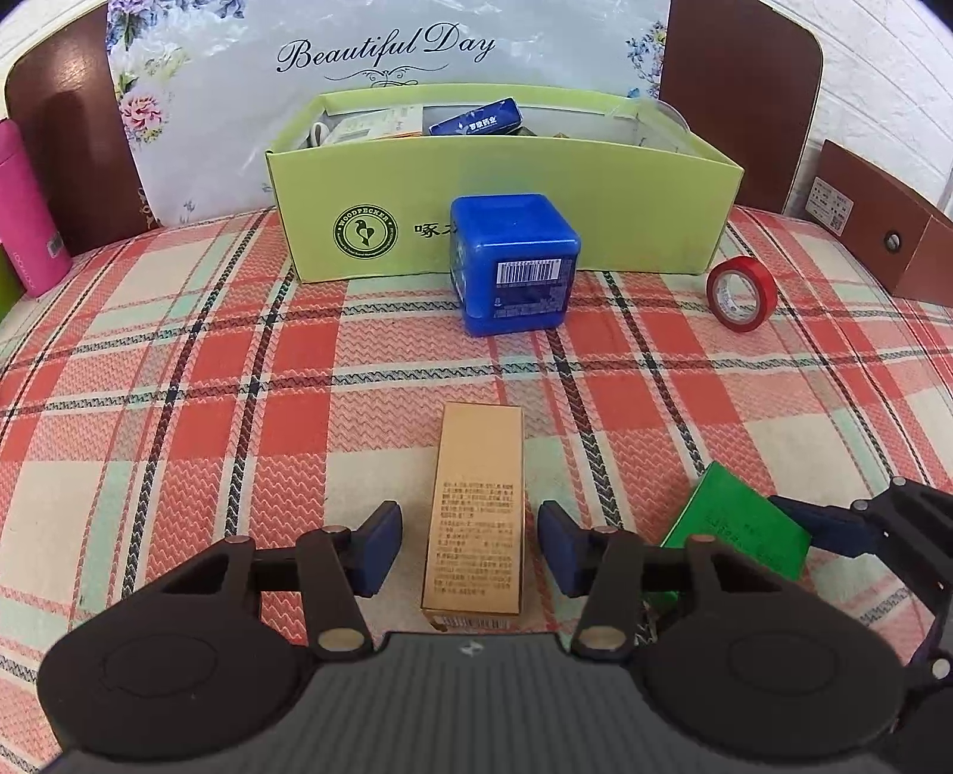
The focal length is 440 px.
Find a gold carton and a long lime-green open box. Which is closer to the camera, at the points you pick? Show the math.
Gold carton: pixel (479, 511), depth: about 13.6 cm
Long lime-green open box: pixel (635, 214), depth: about 23.7 cm
Compare the depths: 13.6 < 23.7
Closer: gold carton
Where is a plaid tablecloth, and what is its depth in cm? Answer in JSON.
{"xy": [178, 370], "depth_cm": 20.8}
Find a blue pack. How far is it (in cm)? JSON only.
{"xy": [476, 121], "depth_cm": 23.1}
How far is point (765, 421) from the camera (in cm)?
20.3
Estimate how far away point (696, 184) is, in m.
0.220
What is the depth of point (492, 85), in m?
0.293
